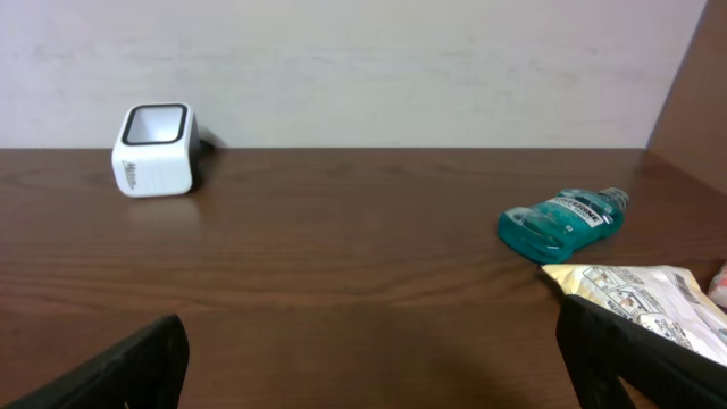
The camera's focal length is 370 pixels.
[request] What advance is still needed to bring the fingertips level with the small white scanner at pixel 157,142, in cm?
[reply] Still 35.9 cm.
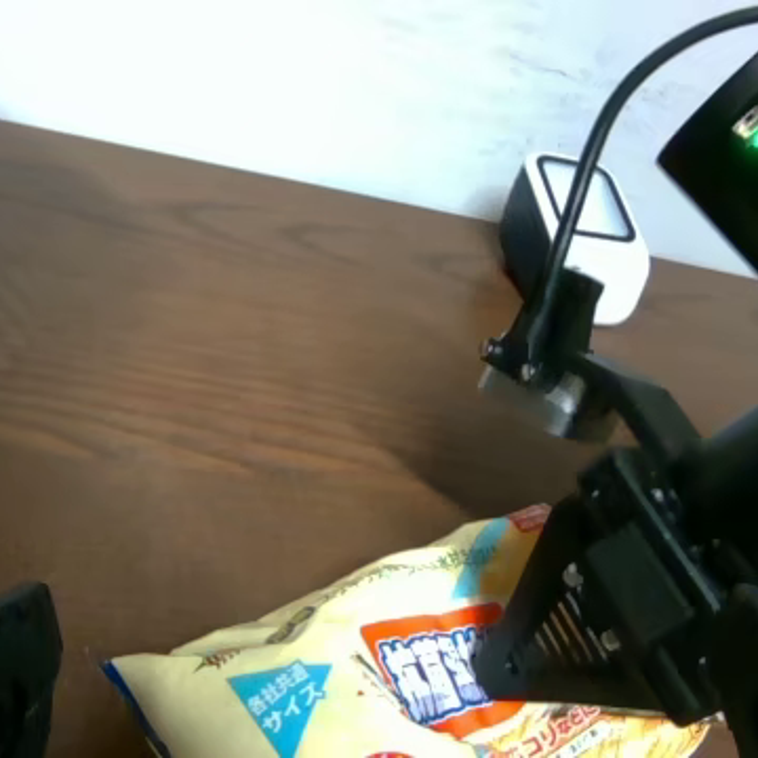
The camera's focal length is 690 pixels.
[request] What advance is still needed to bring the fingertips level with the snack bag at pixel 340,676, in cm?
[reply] Still 8.9 cm.
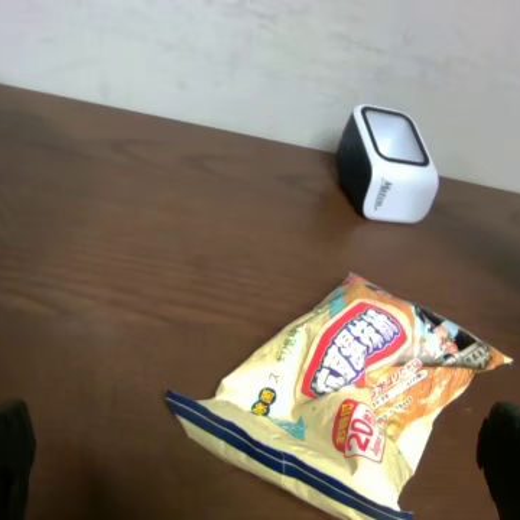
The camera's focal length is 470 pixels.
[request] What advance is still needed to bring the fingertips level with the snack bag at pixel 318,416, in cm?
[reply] Still 12.0 cm.
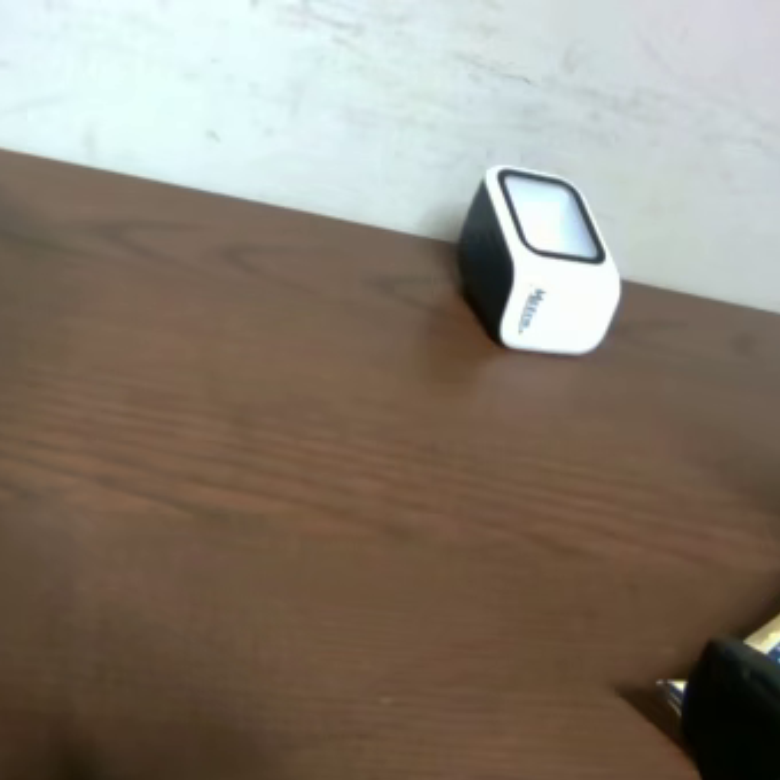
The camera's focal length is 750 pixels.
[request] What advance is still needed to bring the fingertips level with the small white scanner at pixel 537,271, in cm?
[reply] Still 40.4 cm.
